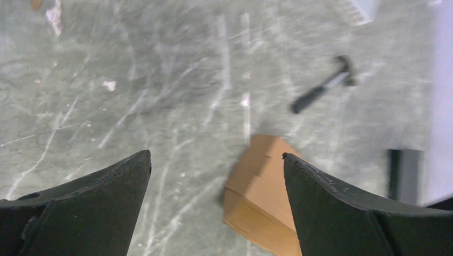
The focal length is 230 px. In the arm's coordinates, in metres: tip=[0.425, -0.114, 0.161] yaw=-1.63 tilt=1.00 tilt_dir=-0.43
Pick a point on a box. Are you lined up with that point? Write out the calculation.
Box: pixel (265, 194)
Spot straight below the gripper: (160, 144)
Offset right in the image ≈ 0.122 m
Offset up in the image ≈ -0.065 m
Image right, in the arm's axes = (cos(yaw), sin(yaw)) = (cos(-1.63), sin(-1.63)) = (-0.059, -0.998)
Image up, in the arm's axes = (-sin(yaw), cos(yaw)) = (0.998, -0.059)
Move = offset right × image right + offset up × image up = 0.122 × (-0.059, -0.998) + (-0.065) × (0.998, -0.059) = (-0.072, -0.118) m
New position = tip + move = (0.425, -0.114) + (-0.072, -0.118) = (0.353, -0.232) m
Distance to move = √((-0.072)² + (-0.118)²) = 0.138 m
Lined up (within 0.02 m)? 0.138 ≥ 0.02, so no
